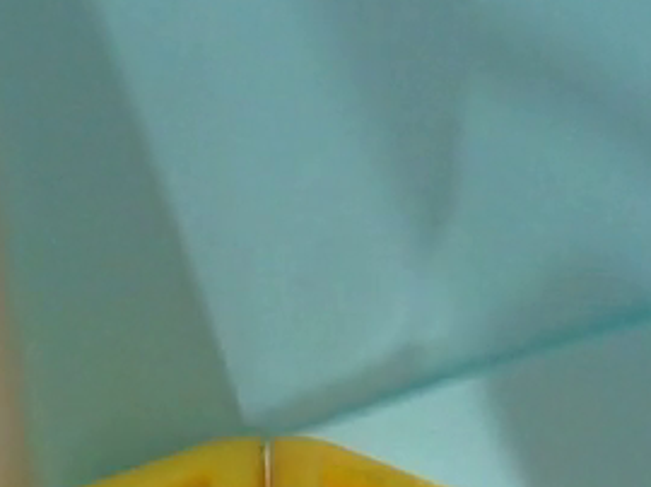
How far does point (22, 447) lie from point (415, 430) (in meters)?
0.046

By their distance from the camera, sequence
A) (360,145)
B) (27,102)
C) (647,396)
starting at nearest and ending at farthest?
(27,102) < (360,145) < (647,396)

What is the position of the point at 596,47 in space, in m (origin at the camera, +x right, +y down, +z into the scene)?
(0.032, -0.023, 0.112)

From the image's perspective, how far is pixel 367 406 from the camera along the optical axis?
0.337 feet

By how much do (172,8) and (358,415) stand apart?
0.156 ft

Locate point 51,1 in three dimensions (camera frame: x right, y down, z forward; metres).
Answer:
(-0.022, -0.019, 0.073)

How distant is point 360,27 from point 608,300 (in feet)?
0.176

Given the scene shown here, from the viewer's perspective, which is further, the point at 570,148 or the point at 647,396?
the point at 647,396

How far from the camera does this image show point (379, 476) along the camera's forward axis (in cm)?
8.1

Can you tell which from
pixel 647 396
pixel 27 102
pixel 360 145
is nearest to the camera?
pixel 27 102

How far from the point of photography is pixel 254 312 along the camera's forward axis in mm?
91

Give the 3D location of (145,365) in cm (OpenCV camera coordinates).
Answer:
(-1.6, 1.1, 8.5)

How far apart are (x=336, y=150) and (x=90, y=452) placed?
0.036 metres

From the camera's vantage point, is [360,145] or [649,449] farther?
[649,449]

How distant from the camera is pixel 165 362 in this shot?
0.086m

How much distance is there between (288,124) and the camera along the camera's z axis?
88 millimetres

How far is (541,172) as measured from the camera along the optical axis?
11.1 cm

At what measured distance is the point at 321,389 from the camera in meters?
0.098

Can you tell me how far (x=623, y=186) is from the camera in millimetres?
120

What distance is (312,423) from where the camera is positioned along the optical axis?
3.87 inches

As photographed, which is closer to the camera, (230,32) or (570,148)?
(230,32)

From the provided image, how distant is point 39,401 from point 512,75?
0.198 feet
